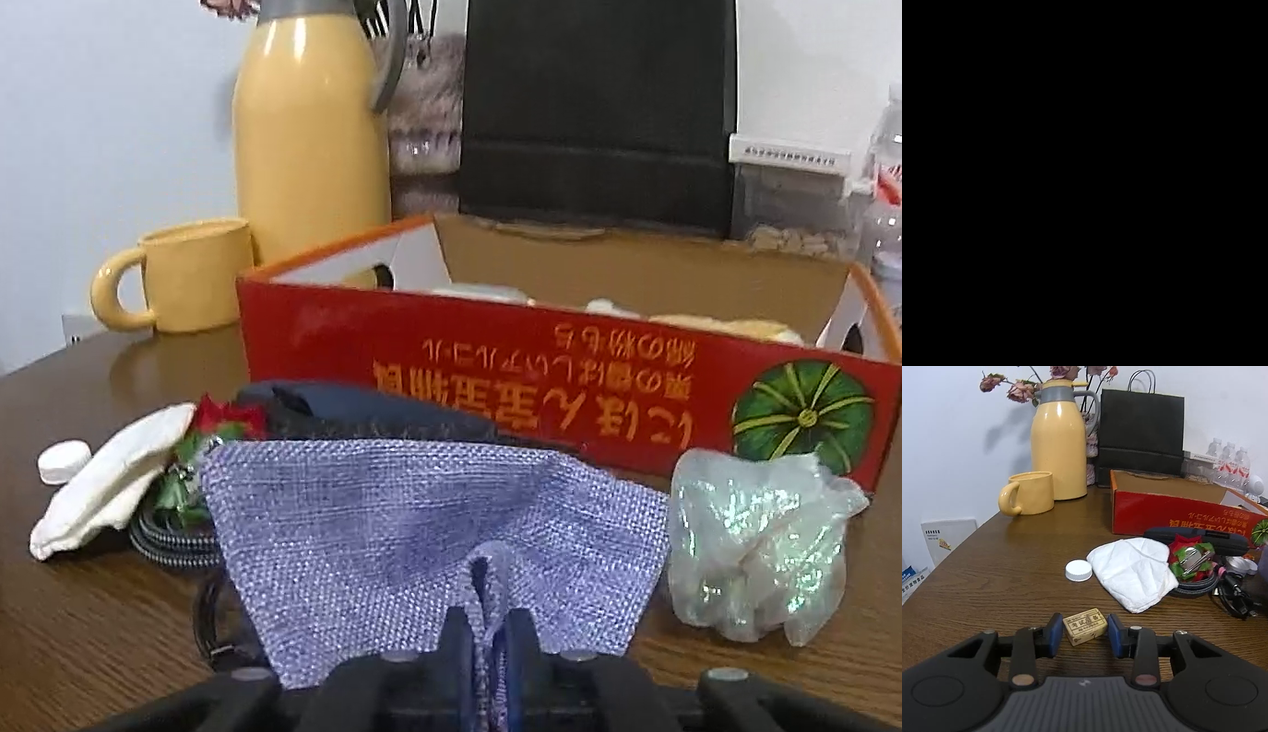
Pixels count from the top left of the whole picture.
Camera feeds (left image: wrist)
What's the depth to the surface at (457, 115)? Close to 66.9 cm.
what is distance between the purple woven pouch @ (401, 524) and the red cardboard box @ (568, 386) Around 15.4 cm.
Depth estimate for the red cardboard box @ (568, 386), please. Roughly 29.7 cm.
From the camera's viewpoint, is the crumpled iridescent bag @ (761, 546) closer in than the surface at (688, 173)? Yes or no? Yes
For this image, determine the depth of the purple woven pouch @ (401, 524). It's roughly 16.0 cm from the lens.
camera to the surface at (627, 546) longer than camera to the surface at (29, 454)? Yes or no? No
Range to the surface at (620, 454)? It's about 29.7 cm away.
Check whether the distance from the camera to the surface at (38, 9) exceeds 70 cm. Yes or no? Yes
